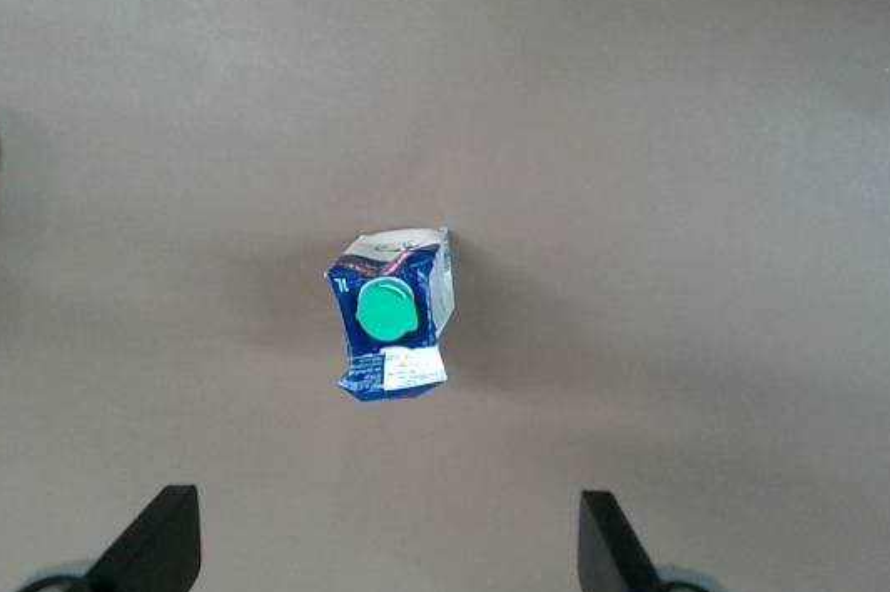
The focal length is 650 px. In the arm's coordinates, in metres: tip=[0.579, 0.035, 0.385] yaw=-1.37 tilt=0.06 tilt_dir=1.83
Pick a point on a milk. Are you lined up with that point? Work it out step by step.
Milk: at (388, 319)
Where the gripper would land: (436, 338)
Offset right in the picture ~ -0.025 m
Offset up in the picture ~ 0.011 m
Picture right, in the arm's axes = (cos(yaw), sin(yaw)) = (cos(-1.37), sin(-1.37)) = (0.199, -0.980)
Picture up, in the arm's axes = (-sin(yaw), cos(yaw)) = (0.980, 0.199)
Move = offset right * picture right + offset up * picture up = -0.025 * (0.199, -0.980) + 0.011 * (0.980, 0.199) = (0.006, 0.027) m
Goal = tip + move = (0.579, 0.035) + (0.006, 0.027) = (0.585, 0.062) m
Length of the move = sqrt(0.006**2 + 0.027**2) = 0.028 m
Lined up (within 0.02 m)? 0.028 >= 0.02, so no
